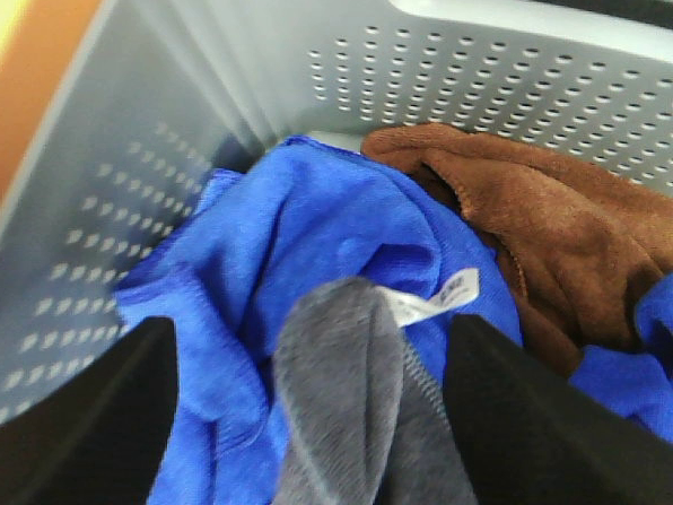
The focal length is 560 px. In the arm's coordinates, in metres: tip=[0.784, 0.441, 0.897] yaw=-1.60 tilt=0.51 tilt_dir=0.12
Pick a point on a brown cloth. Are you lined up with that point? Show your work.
Brown cloth: pixel (538, 211)
Spot straight below the gripper: (317, 339)
Error right in the image ≈ 0.091 m
Error up in the image ≈ 0.048 m
Image right, in the arm's axes = (cos(yaw), sin(yaw)) = (cos(-1.60), sin(-1.60)) = (-0.029, -1.000)
Image up, in the arm's axes = (-sin(yaw), cos(yaw)) = (1.000, -0.029)
Move = error right * image right + error up * image up = 0.091 * (-0.029, -1.000) + 0.048 * (1.000, -0.029) = (0.045, -0.092) m
Goal = tip + move = (0.784, 0.441) + (0.045, -0.092) = (0.829, 0.349) m
Length of the move = sqrt(0.045^2 + (-0.092)^2) = 0.102 m
Lined up (within 0.02 m)? 0.102 >= 0.02, so no
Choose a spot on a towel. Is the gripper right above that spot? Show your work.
Towel: pixel (340, 386)
Spot straight below the gripper: (317, 339)
Error right in the image ≈ 0.006 m
Error up in the image ≈ -0.013 m
Image right, in the arm's axes = (cos(yaw), sin(yaw)) = (cos(-1.60), sin(-1.60)) = (-0.029, -1.000)
Image up, in the arm's axes = (-sin(yaw), cos(yaw)) = (1.000, -0.029)
Move = error right * image right + error up * image up = 0.006 * (-0.029, -1.000) + (-0.013) * (1.000, -0.029) = (-0.013, -0.006) m
Goal = tip + move = (0.784, 0.441) + (-0.013, -0.006) = (0.771, 0.435) m
Length of the move = sqrt((-0.013)^2 + (-0.006)^2) = 0.014 m
Lined up (within 0.02 m)? 0.014 < 0.02, so yes
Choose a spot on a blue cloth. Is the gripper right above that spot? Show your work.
Blue cloth: pixel (312, 223)
Spot straight below the gripper: (317, 339)
Error right in the image ≈ -0.005 m
Error up in the image ≈ 0.039 m
Image right, in the arm's axes = (cos(yaw), sin(yaw)) = (cos(-1.60), sin(-1.60)) = (-0.029, -1.000)
Image up, in the arm's axes = (-sin(yaw), cos(yaw)) = (1.000, -0.029)
Move = error right * image right + error up * image up = -0.005 * (-0.029, -1.000) + 0.039 * (1.000, -0.029) = (0.039, 0.004) m
Goal = tip + move = (0.784, 0.441) + (0.039, 0.004) = (0.823, 0.445) m
Length of the move = sqrt(0.039^2 + 0.004^2) = 0.039 m
Lined up (within 0.02 m)? 0.039 >= 0.02, so no
